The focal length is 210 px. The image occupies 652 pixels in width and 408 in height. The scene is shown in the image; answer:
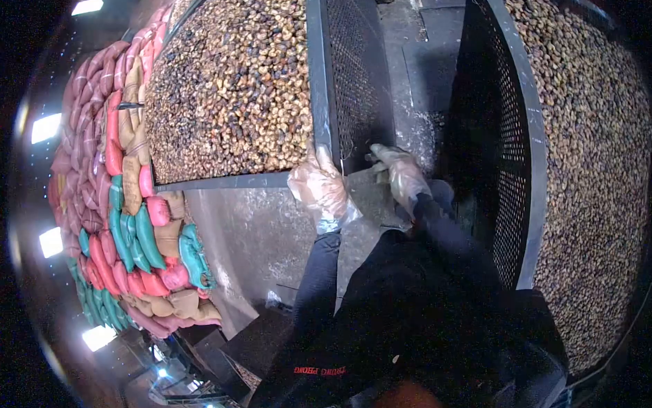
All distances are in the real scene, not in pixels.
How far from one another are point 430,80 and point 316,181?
1.107 meters

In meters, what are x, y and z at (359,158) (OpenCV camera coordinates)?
(0.087, -0.119, 0.548)

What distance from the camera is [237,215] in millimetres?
2187

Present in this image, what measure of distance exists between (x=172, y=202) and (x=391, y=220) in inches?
116.00

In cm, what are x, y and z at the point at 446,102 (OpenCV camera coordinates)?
(70.4, -60.0, 100.0)

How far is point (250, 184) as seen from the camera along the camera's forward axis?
589mm

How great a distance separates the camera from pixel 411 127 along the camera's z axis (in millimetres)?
1140

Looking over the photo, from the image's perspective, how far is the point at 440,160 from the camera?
1107 millimetres

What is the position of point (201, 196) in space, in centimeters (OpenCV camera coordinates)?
(-172.1, -9.1, 256.5)

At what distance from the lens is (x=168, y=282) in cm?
252.2

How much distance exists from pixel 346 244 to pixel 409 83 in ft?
3.927

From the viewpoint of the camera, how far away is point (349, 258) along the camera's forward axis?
5.232 feet

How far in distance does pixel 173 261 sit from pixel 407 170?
3.541m

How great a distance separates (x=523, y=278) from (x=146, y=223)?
350.0cm

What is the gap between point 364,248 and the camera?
60.23 inches

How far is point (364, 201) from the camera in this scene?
141.9 cm

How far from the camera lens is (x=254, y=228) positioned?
2.085 meters
